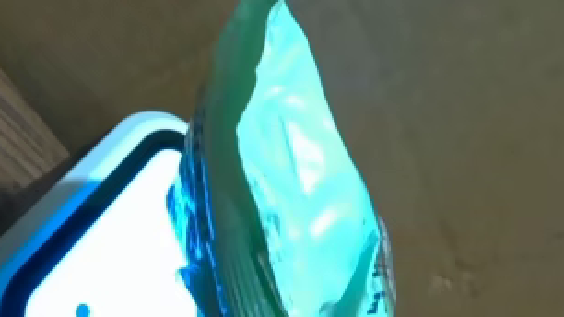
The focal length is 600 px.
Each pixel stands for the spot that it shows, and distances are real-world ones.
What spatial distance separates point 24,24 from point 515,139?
207mm

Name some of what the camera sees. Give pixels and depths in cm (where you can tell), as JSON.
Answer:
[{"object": "green packet", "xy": [288, 192]}, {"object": "lit scanner", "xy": [85, 312], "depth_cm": 14.3}]

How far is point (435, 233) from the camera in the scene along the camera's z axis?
0.850ft

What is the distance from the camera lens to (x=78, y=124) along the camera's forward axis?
265 mm

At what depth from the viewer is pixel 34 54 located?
10.04 inches

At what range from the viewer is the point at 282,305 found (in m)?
0.080

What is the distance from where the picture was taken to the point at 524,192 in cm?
24.2

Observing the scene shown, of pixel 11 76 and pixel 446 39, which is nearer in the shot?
pixel 446 39

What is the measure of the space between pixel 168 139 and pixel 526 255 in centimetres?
16.6

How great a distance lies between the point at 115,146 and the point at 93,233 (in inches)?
0.97

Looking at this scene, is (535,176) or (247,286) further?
(535,176)

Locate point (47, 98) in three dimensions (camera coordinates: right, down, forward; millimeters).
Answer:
(-104, -27, 261)

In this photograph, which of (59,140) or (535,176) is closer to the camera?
(535,176)

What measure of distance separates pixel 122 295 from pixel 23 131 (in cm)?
12.6

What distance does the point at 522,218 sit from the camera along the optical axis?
0.248 m

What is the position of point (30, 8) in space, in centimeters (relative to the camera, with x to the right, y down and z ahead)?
(-10.6, -6.3, 24.6)

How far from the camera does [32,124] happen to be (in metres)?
0.253

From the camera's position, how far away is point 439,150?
241mm
